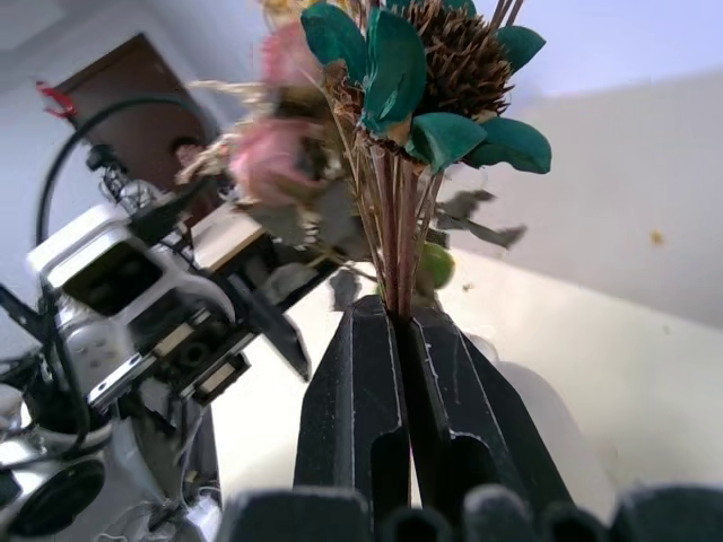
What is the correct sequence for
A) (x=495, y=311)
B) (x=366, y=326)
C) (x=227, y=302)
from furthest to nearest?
(x=495, y=311) → (x=227, y=302) → (x=366, y=326)

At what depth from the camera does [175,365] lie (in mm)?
236

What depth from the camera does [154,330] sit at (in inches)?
9.11

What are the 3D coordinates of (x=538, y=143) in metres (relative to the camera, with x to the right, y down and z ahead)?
(0.037, -0.025, 0.089)

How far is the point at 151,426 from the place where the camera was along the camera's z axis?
215 mm

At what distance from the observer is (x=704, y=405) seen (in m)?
0.277

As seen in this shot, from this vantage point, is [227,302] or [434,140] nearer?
[434,140]

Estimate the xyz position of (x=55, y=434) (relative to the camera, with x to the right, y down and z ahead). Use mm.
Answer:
(-195, 107, 288)

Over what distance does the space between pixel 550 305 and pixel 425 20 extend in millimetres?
383

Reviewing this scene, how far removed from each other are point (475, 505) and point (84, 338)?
248 millimetres

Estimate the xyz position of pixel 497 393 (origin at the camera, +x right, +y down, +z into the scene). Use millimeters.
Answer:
(21, 18, 67)

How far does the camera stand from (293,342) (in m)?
0.199

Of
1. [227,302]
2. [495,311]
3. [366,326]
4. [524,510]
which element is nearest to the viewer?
[524,510]

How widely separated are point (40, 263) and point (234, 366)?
0.358 feet

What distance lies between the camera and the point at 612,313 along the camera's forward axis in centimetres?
37.3

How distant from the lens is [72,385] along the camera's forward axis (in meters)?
0.242

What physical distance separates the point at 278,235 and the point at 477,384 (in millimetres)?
153

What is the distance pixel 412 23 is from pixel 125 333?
207 mm

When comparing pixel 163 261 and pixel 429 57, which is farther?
pixel 163 261

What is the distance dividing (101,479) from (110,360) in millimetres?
116

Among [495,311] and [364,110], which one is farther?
[495,311]

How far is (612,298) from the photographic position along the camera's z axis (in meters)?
0.385

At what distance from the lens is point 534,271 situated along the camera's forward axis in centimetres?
47.1
